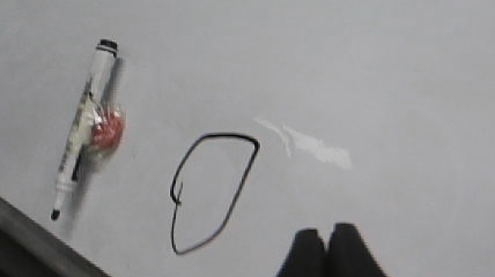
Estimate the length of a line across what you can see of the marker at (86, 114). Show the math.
Actual size ≈ 13.5 cm
Opposite edges: (53, 220), (110, 40)
Size in pixels = sqrt((110 - 53)^2 + (220 - 40)^2) = 189 px
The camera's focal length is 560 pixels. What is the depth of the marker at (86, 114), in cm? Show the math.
Depth = focal length * actual size / size in pixels = 560 * 13.5 / 189 = 40.0 cm
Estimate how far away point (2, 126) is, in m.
0.499
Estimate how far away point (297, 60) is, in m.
0.363
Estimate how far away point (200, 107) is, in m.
0.393
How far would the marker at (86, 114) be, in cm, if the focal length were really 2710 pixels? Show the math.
Depth = focal length * actual size / size in pixels = 2710 * 13.5 / 189 = 193.6 cm
